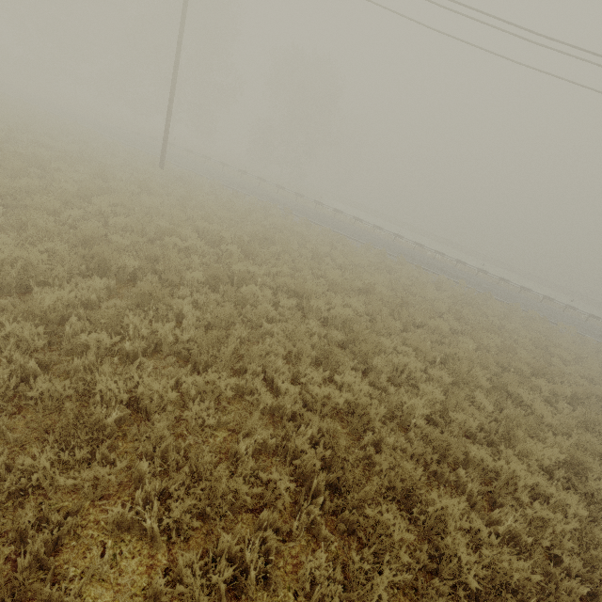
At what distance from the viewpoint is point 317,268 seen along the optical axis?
11.8 m

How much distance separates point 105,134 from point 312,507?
2971cm

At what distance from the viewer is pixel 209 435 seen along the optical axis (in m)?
4.07

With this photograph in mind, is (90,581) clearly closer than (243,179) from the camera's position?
Yes

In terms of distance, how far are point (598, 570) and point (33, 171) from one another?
52.9 feet

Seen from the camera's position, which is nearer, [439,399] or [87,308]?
[87,308]

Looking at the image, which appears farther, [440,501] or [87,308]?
[87,308]

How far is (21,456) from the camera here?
9.21 ft

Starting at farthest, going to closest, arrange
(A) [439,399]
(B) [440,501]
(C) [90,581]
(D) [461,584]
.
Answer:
1. (A) [439,399]
2. (B) [440,501]
3. (D) [461,584]
4. (C) [90,581]

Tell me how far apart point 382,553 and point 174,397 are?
9.81 ft

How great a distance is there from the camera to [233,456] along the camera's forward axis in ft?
12.4

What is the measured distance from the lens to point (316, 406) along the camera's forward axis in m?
4.79

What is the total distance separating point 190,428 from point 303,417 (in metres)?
1.60

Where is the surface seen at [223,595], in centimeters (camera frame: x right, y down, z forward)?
(-65, 245, 250)

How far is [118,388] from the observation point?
3791 millimetres

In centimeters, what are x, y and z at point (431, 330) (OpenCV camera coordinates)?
(439, 100, 1013)

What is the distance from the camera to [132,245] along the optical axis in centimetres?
773

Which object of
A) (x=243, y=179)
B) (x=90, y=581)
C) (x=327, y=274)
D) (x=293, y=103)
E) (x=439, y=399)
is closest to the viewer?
(x=90, y=581)

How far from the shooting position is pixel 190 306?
595 cm
